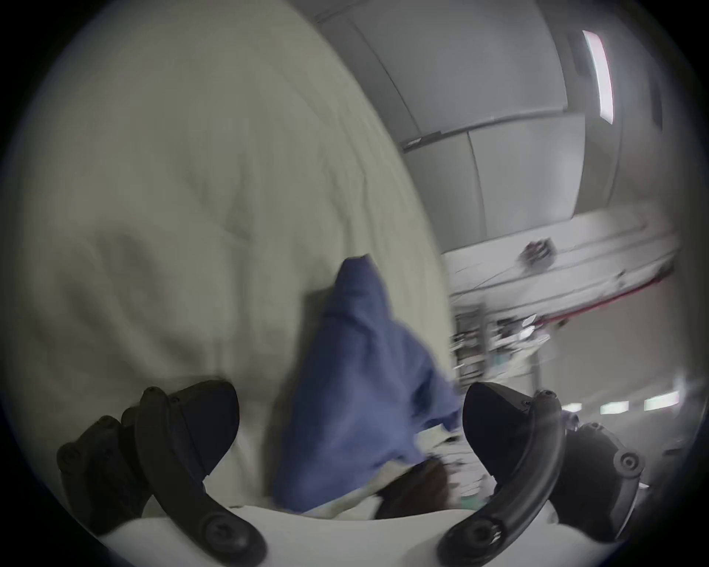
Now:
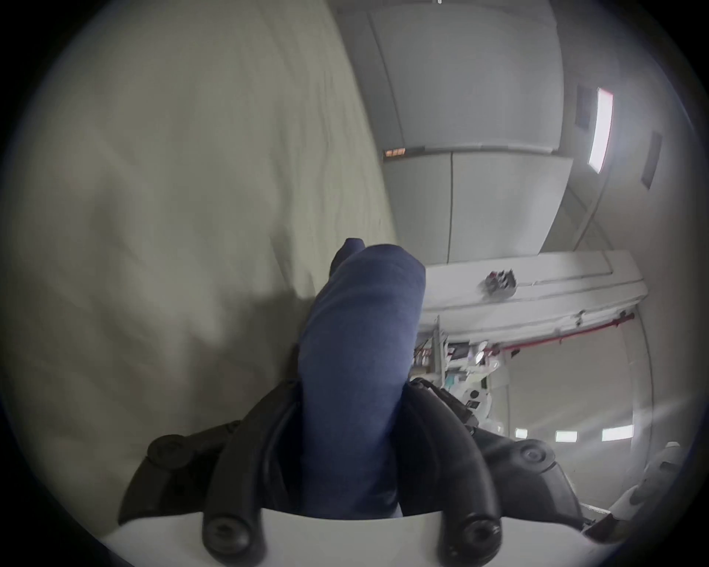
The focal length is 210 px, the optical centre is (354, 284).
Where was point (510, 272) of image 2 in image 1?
[547, 241]
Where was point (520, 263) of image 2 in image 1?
[555, 230]
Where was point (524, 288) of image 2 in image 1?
[563, 255]
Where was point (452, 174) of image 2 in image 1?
[472, 152]
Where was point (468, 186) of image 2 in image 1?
[490, 162]
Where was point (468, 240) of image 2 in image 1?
[500, 214]
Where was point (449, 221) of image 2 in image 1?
[479, 199]
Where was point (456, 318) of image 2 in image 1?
[501, 295]
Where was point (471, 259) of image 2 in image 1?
[507, 233]
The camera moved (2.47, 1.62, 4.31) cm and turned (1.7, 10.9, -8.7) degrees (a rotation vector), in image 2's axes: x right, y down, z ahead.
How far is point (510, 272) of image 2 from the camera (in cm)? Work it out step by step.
Match in image 1: (547, 241)
Lens distortion: too large to triangulate
Depth by eye ≈ 226.2 cm
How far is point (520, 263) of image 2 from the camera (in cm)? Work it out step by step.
Match in image 1: (555, 230)
Lens distortion: too large to triangulate
Depth by eye ≈ 244.1 cm
